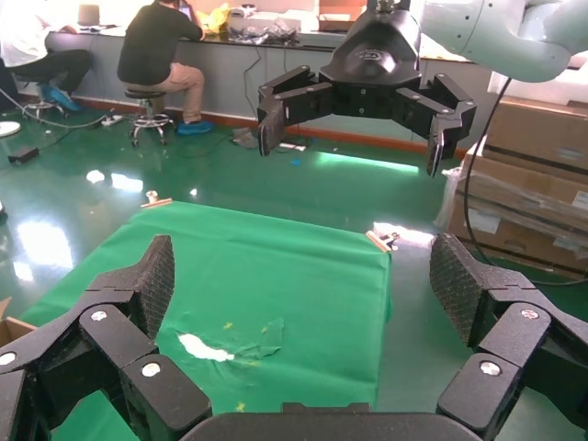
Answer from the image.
Along the camera's viewing axis, the spot at (96, 30) is 3.5 m out.
By my estimate, the spot at (530, 223) is 2.0 m from the camera.
The picture puts the spot at (86, 168) at a depth of 2.9 m.
The z-distance from the camera to the spot at (231, 37) is 3.2 m.
